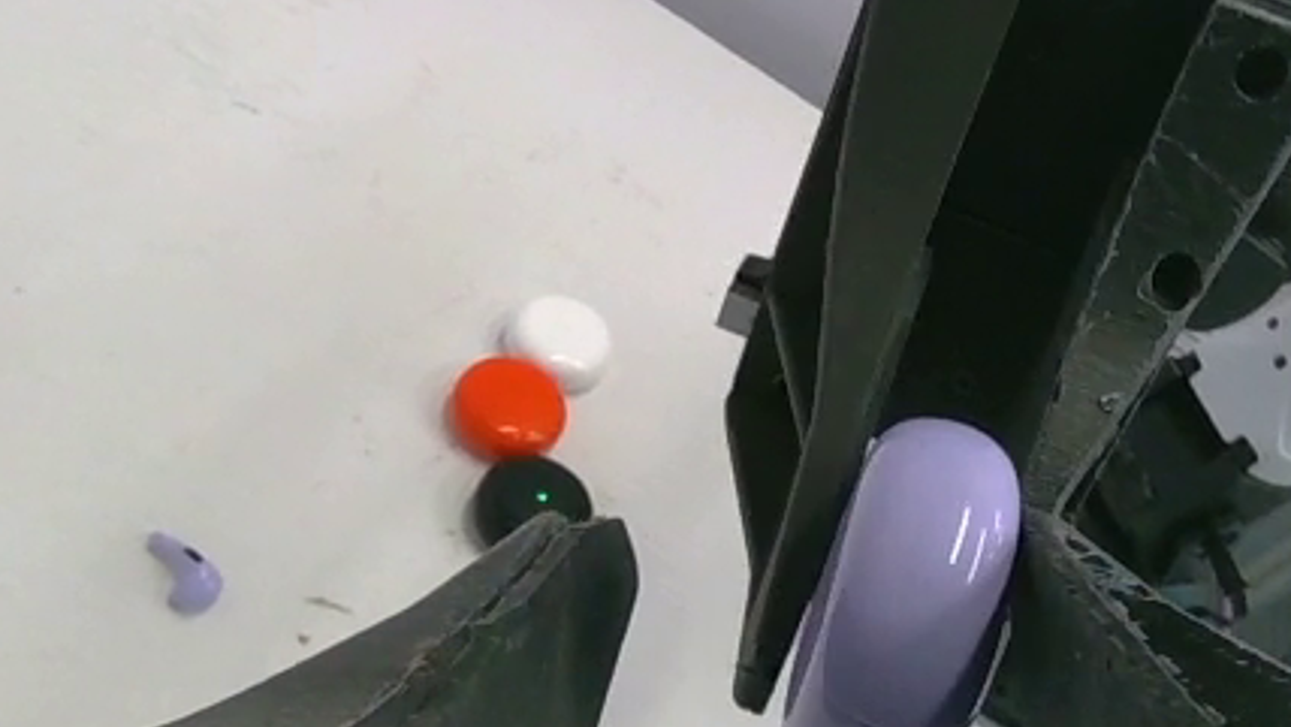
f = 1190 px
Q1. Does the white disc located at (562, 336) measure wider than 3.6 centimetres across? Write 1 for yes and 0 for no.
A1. 1

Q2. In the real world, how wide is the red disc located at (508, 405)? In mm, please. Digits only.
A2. 49

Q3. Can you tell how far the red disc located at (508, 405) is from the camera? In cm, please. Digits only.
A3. 49.7

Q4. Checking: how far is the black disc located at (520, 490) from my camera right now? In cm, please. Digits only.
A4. 47.4

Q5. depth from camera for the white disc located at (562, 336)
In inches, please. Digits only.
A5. 21.1

